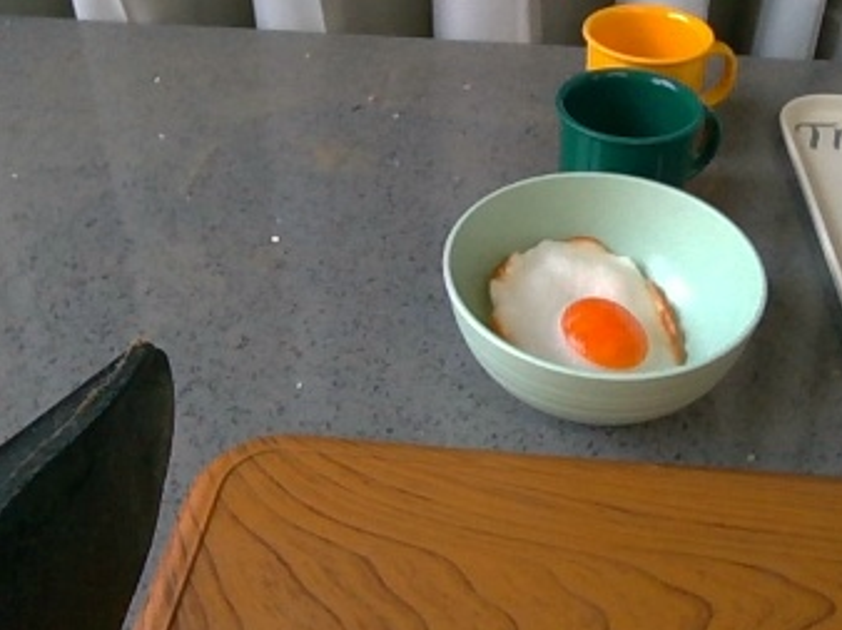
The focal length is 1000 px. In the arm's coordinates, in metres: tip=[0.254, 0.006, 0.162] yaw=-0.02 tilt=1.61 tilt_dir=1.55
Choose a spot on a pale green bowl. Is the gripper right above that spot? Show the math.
Pale green bowl: pixel (701, 257)
Where the gripper would land: below the image
Error right in the image ≈ 0.096 m
Error up in the image ≈ 0.289 m
Image right, in the arm's axes = (cos(yaw), sin(yaw)) = (cos(-0.02), sin(-0.02)) = (1.000, -0.020)
Image up, in the arm's axes = (-sin(yaw), cos(yaw)) = (0.020, 1.000)
Move = error right * image right + error up * image up = 0.096 * (1.000, -0.020) + 0.289 * (0.020, 1.000) = (0.102, 0.287) m
Goal = tip + move = (0.254, 0.006) + (0.102, 0.287) = (0.356, 0.293) m
Length of the move = sqrt(0.102^2 + 0.287^2) = 0.305 m
Lined up (within 0.02 m)? 0.305 >= 0.02, so no
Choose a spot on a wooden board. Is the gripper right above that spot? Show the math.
Wooden board: pixel (357, 593)
Where the gripper would land: below the image
Error right in the image ≈ -0.041 m
Error up in the image ≈ 0.143 m
Image right, in the arm's axes = (cos(yaw), sin(yaw)) = (cos(-0.02), sin(-0.02)) = (1.000, -0.020)
Image up, in the arm's axes = (-sin(yaw), cos(yaw)) = (0.020, 1.000)
Move = error right * image right + error up * image up = -0.041 * (1.000, -0.020) + 0.143 * (0.020, 1.000) = (-0.038, 0.144) m
Goal = tip + move = (0.254, 0.006) + (-0.038, 0.144) = (0.216, 0.150) m
Length of the move = sqrt((-0.038)^2 + 0.144^2) = 0.149 m
Lined up (within 0.02 m)? 0.149 >= 0.02, so no
